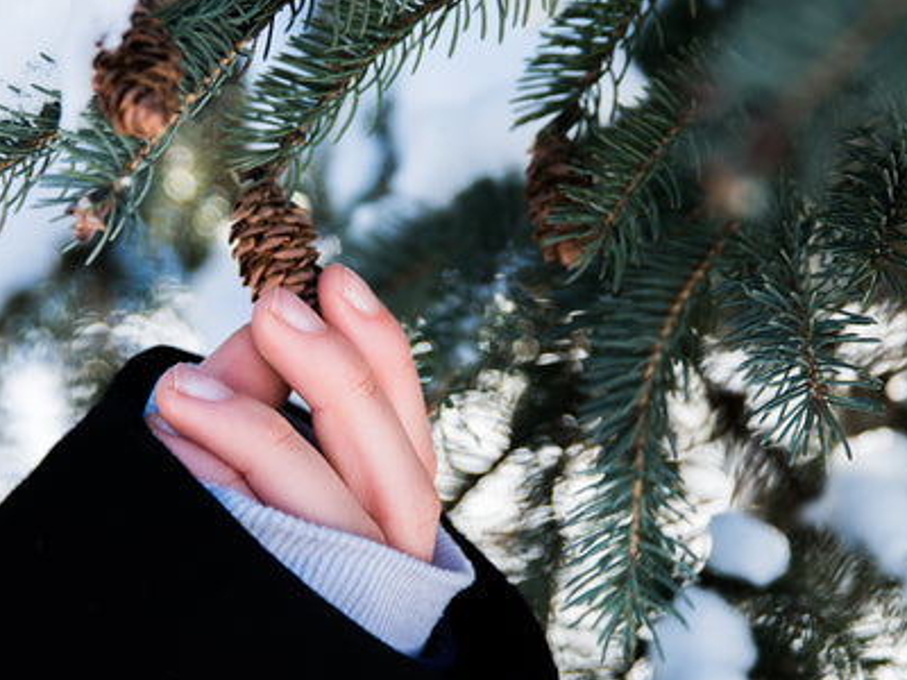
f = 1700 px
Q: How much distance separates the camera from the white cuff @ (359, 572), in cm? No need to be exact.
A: approximately 46cm
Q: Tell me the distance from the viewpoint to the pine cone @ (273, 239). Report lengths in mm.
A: approximately 485mm
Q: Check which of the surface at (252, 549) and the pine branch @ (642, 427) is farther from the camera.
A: the pine branch @ (642, 427)
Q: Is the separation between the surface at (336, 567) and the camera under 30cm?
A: nope
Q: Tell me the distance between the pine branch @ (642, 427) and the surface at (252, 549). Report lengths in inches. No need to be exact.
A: approximately 6in
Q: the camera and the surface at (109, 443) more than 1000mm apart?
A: nope
